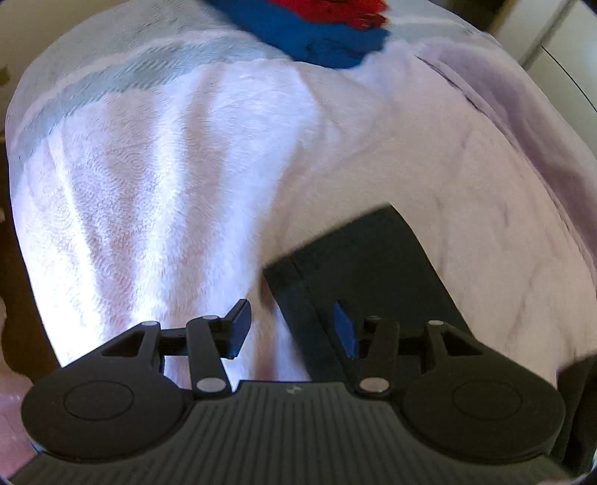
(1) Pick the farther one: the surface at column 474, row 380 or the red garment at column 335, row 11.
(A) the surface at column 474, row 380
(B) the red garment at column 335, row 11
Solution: (B) the red garment at column 335, row 11
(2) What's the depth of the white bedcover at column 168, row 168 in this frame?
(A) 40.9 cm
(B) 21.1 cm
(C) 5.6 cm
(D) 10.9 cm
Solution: (B) 21.1 cm
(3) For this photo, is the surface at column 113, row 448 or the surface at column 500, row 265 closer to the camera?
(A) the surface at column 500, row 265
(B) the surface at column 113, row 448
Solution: (B) the surface at column 113, row 448
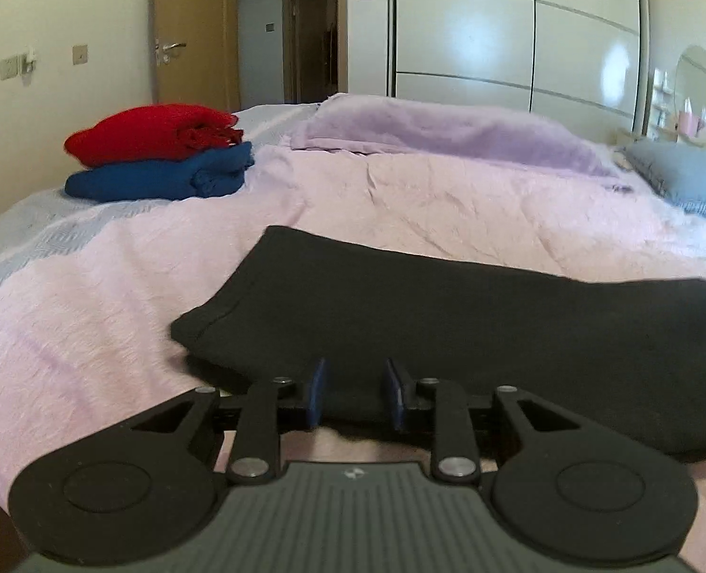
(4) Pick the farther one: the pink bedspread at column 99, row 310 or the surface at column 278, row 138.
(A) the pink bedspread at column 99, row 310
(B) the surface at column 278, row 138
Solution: (B) the surface at column 278, row 138
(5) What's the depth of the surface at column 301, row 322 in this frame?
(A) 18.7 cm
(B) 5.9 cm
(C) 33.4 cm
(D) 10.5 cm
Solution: (A) 18.7 cm
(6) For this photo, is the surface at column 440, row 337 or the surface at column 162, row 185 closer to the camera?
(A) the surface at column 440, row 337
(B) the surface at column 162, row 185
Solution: (A) the surface at column 440, row 337
